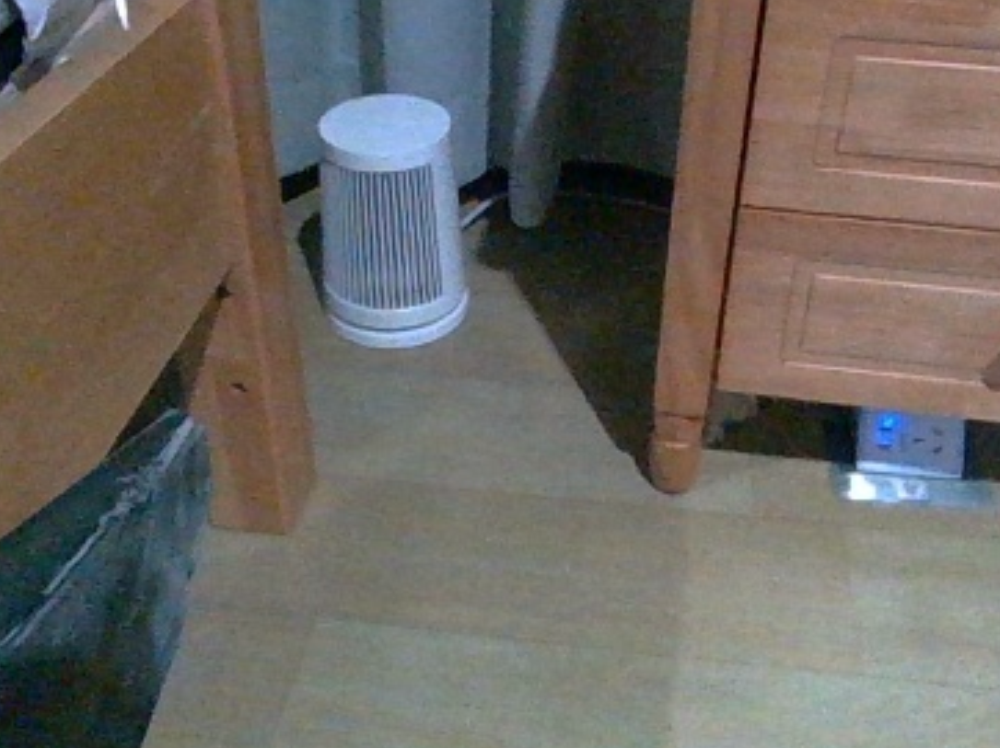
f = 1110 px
**Estimate the small white cylinder's real width, not how big it looks in the image. Measure in meters.**
0.110

**Compute the real length of the small white cylinder. Measure in meters.**
0.213

**How far does the small white cylinder lie from the point of view of this shot, in meters?**
0.925

